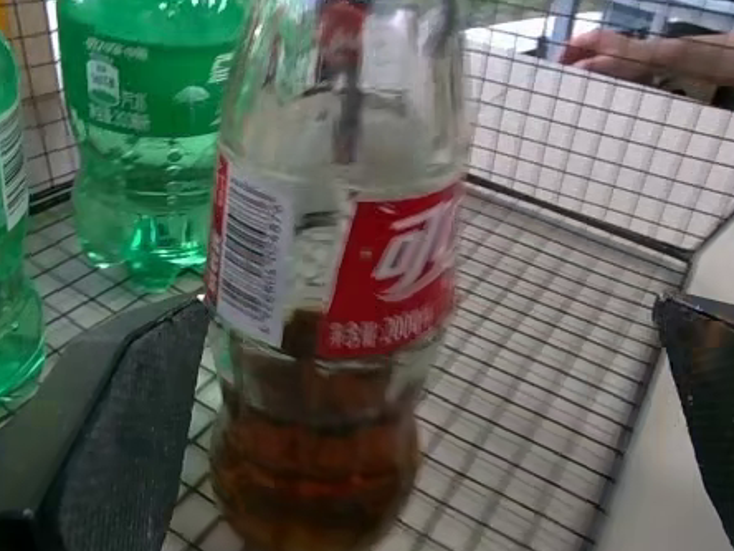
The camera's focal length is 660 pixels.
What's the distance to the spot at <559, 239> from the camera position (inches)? 12.5 inches
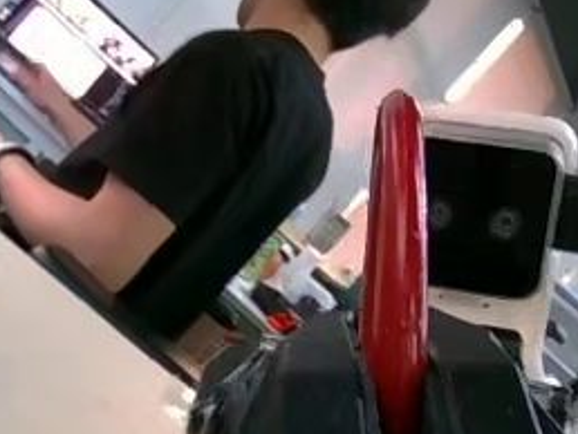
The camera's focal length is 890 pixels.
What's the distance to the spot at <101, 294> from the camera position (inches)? 38.1 inches
